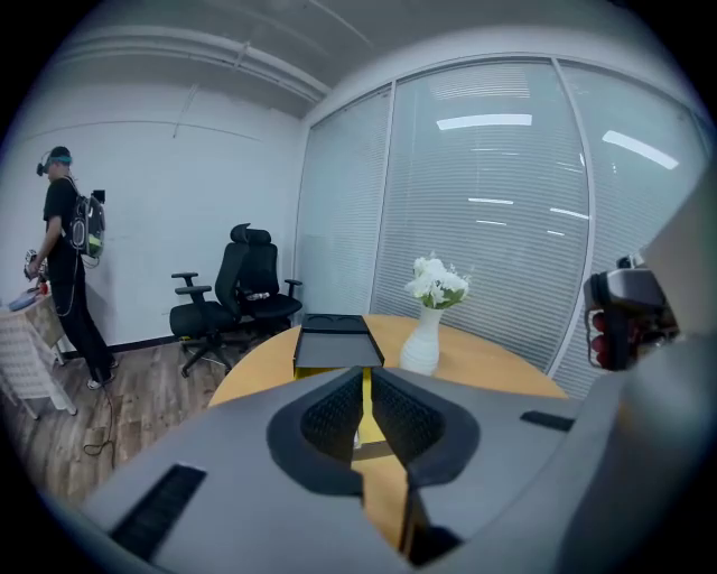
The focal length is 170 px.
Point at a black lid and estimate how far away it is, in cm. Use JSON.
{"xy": [334, 345], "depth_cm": 42.6}
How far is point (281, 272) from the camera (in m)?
1.890
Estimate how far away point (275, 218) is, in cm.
169.8
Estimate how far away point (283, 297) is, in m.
1.718
